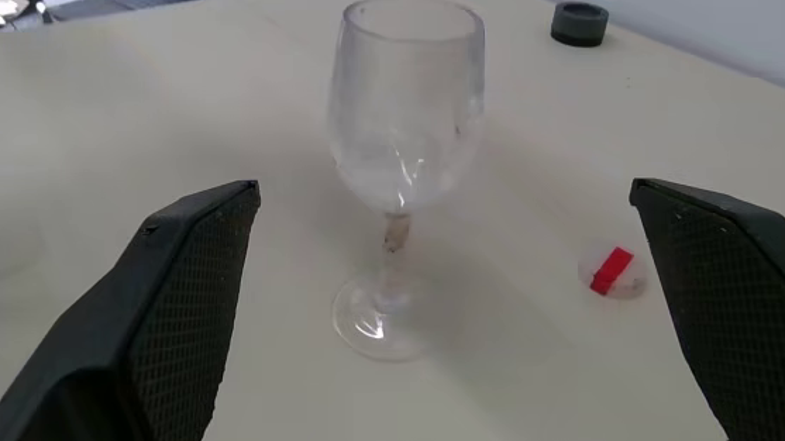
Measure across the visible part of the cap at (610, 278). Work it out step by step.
Real size ≈ 3.2 cm
Edges: (607, 296), (618, 246)
Size in the image = √((618 − 607)² + (296 − 246)²) = 51 px
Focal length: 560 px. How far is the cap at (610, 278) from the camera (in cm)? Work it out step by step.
Distance = focal length × real size ÷ size in the image = 560 × 3.2 ÷ 51 = 35.1 cm
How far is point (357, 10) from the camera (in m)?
0.238
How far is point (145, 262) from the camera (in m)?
0.069
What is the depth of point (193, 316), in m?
0.073
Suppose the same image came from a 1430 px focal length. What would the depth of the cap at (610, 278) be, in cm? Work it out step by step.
Distance = focal length × real size ÷ size in the image = 1430 × 3.2 ÷ 51 = 89.7 cm
